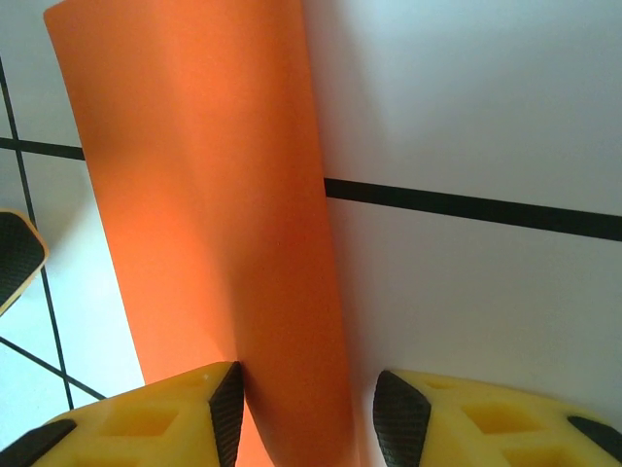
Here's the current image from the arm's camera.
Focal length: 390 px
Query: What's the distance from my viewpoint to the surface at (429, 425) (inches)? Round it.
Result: About 3 inches.
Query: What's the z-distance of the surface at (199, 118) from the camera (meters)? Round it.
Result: Somewhere near 0.07 meters.
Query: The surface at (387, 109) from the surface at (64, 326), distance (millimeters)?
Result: Approximately 141 millimeters.
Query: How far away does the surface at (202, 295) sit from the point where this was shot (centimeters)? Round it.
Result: The camera is 9 centimeters from the surface at (202, 295).
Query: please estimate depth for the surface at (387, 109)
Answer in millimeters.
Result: It's 63 millimeters away.
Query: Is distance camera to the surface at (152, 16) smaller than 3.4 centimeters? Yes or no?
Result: No.
